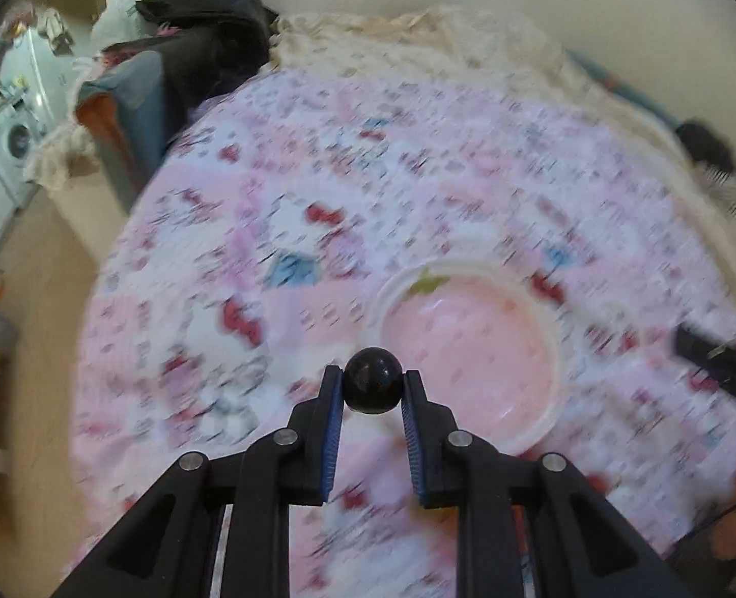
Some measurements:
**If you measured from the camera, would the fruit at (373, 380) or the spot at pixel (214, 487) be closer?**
The spot at pixel (214, 487).

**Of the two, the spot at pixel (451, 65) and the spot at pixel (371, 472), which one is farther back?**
The spot at pixel (451, 65).

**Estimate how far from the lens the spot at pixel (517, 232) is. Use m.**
0.351m.

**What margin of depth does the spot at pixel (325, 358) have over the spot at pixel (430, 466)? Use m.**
0.194m.

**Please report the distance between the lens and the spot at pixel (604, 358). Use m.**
0.281m.

